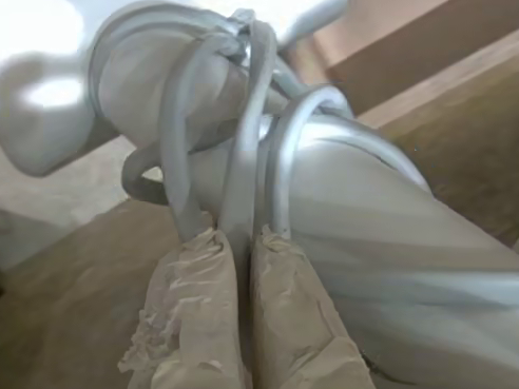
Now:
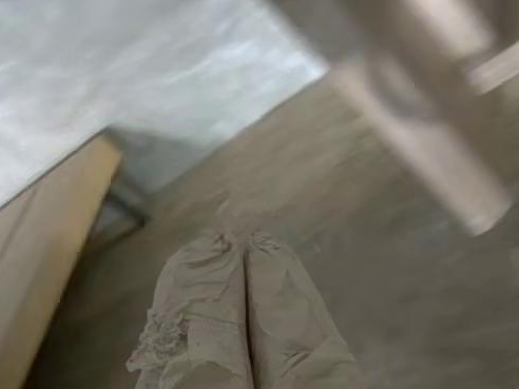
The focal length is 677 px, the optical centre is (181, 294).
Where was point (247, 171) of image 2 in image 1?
[107, 245]
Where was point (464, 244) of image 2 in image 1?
hidden
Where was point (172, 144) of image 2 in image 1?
[32, 225]
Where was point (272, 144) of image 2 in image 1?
[130, 224]
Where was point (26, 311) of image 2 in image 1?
out of view
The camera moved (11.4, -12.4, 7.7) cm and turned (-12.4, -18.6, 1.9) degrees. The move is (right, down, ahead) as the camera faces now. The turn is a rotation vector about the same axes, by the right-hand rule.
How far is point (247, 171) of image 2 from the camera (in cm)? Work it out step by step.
Same point in image 1: (107, 245)
Lens distortion: small
Without the rotation = (107, 245) rotated by (12.4, 18.6, -1.9) degrees = (327, 88)
Shift in y = 88 - 171 = -83 px
Pixels from centre = 88 - 294 = -206 px
Depth = (focal length · move down - pixels from centre · move ahead) / shift = (677 · (-12.4) - (-206) · 7.7) / (-83) = (-8394.8 - (-1586.2)) / (-83) = -6808.6 / (-83) = 82.0 cm
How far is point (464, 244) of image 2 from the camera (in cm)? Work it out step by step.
Same point in image 1: hidden, so can't triangulate
Depth ≈ 48.4 cm
